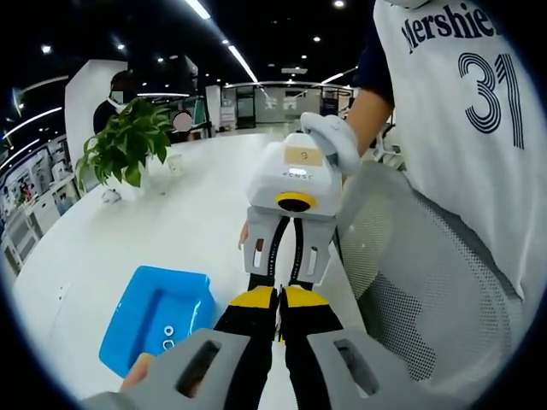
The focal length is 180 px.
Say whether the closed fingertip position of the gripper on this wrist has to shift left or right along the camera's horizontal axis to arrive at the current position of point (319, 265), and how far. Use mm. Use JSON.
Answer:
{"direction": "right", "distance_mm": 36}

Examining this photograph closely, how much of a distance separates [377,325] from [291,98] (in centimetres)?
624.7

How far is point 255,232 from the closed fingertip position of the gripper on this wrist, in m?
0.068

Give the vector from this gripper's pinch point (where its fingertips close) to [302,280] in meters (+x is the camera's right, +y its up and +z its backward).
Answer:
(0.021, -0.009, -0.037)

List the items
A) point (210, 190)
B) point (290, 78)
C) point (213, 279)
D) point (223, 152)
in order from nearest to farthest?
point (213, 279), point (210, 190), point (223, 152), point (290, 78)

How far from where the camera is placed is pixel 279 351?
160mm

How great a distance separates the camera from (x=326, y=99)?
16.958ft

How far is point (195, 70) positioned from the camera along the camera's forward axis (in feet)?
4.274

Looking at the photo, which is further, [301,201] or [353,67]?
[353,67]

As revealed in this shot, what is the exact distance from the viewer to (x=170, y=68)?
2937 mm

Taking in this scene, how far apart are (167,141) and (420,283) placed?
768 millimetres

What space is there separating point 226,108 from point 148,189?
19.707 ft

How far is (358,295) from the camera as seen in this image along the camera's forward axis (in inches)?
10.15

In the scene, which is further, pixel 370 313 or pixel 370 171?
pixel 370 171

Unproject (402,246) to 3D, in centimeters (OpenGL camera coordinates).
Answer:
(19.4, -6.2, -22.2)

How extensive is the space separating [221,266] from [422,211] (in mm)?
328

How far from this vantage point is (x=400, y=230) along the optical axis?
231mm

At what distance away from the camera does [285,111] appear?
17.731 feet

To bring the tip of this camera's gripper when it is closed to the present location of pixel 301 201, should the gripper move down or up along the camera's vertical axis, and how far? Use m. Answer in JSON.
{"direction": "up", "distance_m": 0.062}

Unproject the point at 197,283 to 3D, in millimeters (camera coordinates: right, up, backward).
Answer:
(-102, -99, -201)

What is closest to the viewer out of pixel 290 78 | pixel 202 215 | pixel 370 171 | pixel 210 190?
pixel 370 171

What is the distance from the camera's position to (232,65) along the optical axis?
3.861 meters

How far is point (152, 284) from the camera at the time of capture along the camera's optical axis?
8.27 inches

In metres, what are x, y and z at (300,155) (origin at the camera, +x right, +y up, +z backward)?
(0.017, 0.037, -0.125)

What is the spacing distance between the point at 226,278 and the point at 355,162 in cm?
24.1

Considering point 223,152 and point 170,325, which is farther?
point 223,152

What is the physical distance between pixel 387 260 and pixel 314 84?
6.395m
